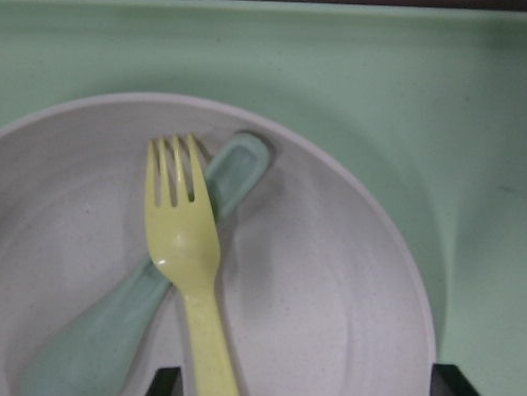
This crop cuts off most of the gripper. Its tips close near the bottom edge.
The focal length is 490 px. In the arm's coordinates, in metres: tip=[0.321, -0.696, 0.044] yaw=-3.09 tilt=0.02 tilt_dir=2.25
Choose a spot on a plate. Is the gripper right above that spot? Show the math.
Plate: at (330, 313)
Spot straight below the gripper: (297, 342)
Error right in the picture ~ 0.013 m
Error up in the picture ~ 0.011 m
Picture right, in the arm's axes = (cos(yaw), sin(yaw)) = (cos(-3.09), sin(-3.09)) = (-0.999, -0.052)
Picture up, in the arm's axes = (-sin(yaw), cos(yaw)) = (0.052, -0.999)
Move = error right * picture right + error up * picture up = 0.013 * (-0.999, -0.052) + 0.011 * (0.052, -0.999) = (-0.012, -0.012) m
Target = tip + move = (0.321, -0.696) + (-0.012, -0.012) = (0.309, -0.708) m
Length of the move = sqrt((-0.012)**2 + (-0.012)**2) = 0.017 m
Lined up (within 0.02 m)? 0.017 < 0.02, so yes
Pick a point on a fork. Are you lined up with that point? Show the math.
Fork: at (185, 256)
Spot straight below the gripper: (297, 342)
Error right in the picture ~ -0.041 m
Error up in the picture ~ 0.040 m
Picture right, in the arm's axes = (cos(yaw), sin(yaw)) = (cos(-3.09), sin(-3.09)) = (-0.999, -0.052)
Picture up, in the arm's axes = (-sin(yaw), cos(yaw)) = (0.052, -0.999)
Move = error right * picture right + error up * picture up = -0.041 * (-0.999, -0.052) + 0.040 * (0.052, -0.999) = (0.043, -0.038) m
Target = tip + move = (0.321, -0.696) + (0.043, -0.038) = (0.364, -0.734) m
Length of the move = sqrt(0.043**2 + (-0.038)**2) = 0.057 m
Lined up (within 0.02 m)? 0.057 >= 0.02, so no
